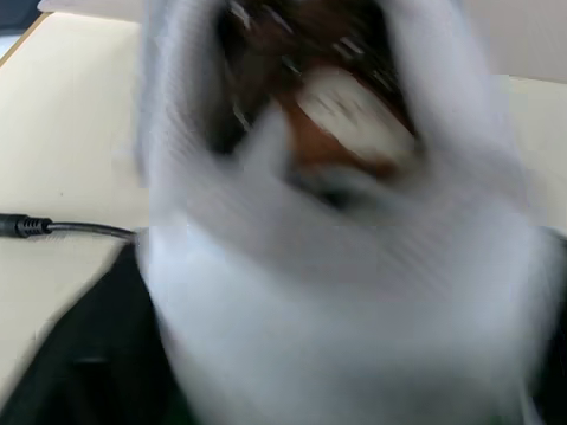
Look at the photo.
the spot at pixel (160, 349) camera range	7 centimetres
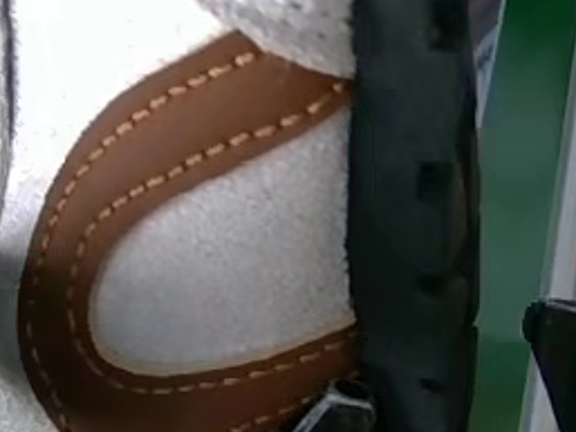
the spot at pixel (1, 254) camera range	9 centimetres
